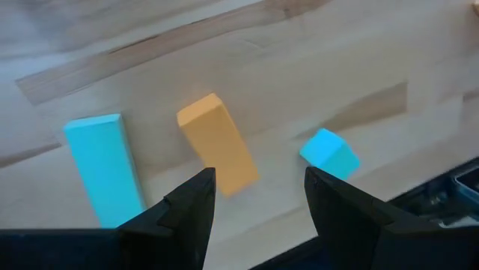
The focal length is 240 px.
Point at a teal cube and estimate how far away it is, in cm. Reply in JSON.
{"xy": [329, 153], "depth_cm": 18.0}
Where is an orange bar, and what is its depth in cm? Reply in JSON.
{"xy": [218, 142], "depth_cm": 15.0}
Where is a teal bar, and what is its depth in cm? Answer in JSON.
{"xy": [105, 169], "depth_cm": 15.2}
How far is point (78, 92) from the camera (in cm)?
14.4
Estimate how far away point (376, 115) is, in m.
0.23
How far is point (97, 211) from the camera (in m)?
0.16
